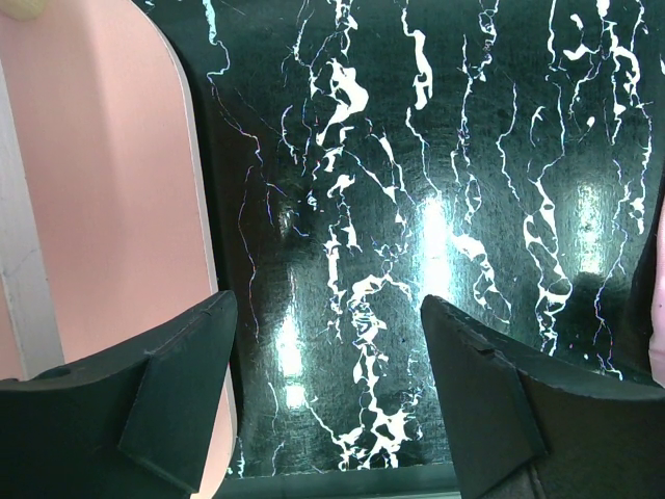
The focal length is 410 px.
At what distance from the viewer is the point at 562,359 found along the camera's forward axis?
0.310m

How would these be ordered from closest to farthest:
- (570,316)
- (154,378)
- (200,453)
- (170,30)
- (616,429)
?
(616,429)
(154,378)
(200,453)
(170,30)
(570,316)

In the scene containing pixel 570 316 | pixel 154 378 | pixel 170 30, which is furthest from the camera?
pixel 570 316

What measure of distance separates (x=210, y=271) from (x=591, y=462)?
24.9cm

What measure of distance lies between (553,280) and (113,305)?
316mm

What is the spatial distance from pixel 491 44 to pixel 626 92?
101 mm

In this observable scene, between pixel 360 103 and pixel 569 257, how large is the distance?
19.1cm

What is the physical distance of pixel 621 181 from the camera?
0.291 meters

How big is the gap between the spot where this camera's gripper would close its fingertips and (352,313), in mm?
159

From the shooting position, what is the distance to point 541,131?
28.6 centimetres

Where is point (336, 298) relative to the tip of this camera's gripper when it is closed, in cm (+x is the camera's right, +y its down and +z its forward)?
(0.3, 1.5, 15.4)

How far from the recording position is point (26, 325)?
0.112 meters

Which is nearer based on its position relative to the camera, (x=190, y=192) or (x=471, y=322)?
(x=471, y=322)

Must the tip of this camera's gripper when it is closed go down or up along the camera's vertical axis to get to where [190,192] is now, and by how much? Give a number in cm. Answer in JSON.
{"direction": "up", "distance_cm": 5.9}

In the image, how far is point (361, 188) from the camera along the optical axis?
11.48 inches

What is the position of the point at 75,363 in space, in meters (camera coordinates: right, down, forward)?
(-0.053, 0.022, 0.082)

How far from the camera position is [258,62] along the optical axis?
279mm

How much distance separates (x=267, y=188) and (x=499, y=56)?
0.611 ft

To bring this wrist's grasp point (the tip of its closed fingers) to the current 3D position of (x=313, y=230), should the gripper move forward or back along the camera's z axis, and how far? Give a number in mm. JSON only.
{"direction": "forward", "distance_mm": 147}

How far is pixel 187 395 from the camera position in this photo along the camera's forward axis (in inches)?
3.97

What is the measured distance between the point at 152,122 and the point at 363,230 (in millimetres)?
157

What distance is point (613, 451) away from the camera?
0.054 metres

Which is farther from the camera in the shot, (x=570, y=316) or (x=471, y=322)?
(x=570, y=316)

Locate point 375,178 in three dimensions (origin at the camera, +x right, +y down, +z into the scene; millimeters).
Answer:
(30, -54, 290)

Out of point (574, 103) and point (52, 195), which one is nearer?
point (52, 195)

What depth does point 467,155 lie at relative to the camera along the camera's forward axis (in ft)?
0.946

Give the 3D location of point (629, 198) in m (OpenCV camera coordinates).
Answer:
(0.216, -0.040, 0.293)
